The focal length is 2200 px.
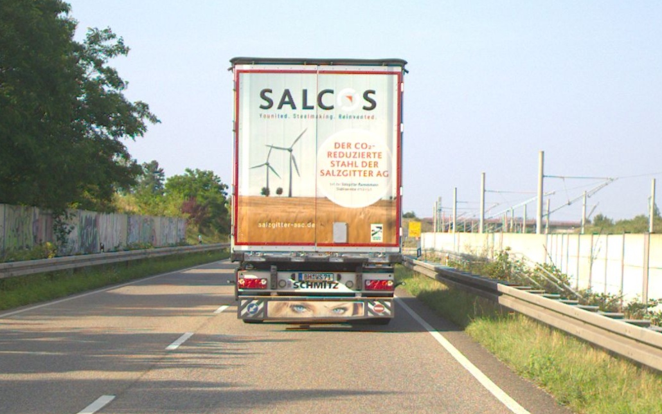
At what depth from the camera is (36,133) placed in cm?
6124

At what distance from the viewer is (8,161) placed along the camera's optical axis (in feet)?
201

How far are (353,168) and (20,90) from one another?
108 feet

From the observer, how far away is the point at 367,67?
31915 millimetres

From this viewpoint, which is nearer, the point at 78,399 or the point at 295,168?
the point at 78,399

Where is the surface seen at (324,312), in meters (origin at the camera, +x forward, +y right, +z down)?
(31.94, -0.09, 1.52)

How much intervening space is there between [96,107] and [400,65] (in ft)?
127

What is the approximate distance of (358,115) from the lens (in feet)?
105

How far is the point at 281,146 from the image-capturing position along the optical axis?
31.9 m

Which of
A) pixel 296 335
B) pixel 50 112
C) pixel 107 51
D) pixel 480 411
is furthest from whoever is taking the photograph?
pixel 107 51

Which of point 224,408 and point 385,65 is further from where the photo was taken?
point 385,65

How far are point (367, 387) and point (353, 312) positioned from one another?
10.5 meters

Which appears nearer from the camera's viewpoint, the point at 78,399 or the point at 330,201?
the point at 78,399

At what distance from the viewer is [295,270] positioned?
34662 mm

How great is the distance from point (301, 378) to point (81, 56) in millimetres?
40893

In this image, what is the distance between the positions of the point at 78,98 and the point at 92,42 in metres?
2.13

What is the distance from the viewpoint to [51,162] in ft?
205

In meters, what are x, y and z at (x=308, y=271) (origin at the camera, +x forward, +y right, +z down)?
(38.31, -0.39, 1.12)

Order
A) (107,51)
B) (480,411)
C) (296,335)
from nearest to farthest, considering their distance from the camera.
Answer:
1. (480,411)
2. (296,335)
3. (107,51)

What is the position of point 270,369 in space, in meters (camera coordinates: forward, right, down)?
(23.93, -0.66, 1.76)

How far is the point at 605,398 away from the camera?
18.7 meters

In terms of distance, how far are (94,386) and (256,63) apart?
11.4 m

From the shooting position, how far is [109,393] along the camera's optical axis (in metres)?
20.5
